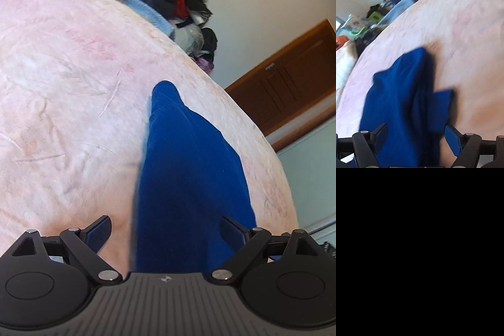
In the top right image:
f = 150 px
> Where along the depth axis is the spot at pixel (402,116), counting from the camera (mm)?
The spot at pixel (402,116) is at a depth of 214 mm.
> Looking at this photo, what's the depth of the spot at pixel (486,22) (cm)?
The spot at pixel (486,22) appears at a camera distance of 21.9 cm.
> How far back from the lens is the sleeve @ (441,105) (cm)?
The distance between the lens and the sleeve @ (441,105) is 20.2 cm.
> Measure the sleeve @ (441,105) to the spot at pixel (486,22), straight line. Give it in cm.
Straight-line distance, the sleeve @ (441,105) to the spot at pixel (486,22): 16.0 cm.
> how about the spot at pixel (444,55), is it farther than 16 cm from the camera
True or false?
True
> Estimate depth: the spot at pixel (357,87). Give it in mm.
The spot at pixel (357,87) sits 620 mm from the camera.
